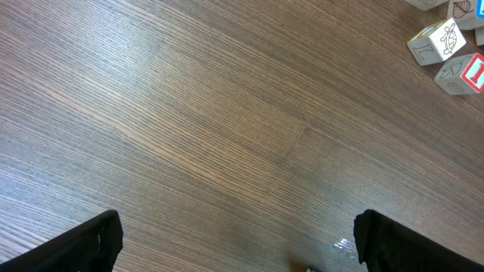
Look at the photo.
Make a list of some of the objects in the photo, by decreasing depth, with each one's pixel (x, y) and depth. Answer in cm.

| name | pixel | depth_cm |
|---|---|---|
| clear plastic piece | [345, 247] | 27.8 |
| wooden alphabet block | [463, 75] | 24.3 |
| wooden alphabet block | [438, 41] | 23.5 |

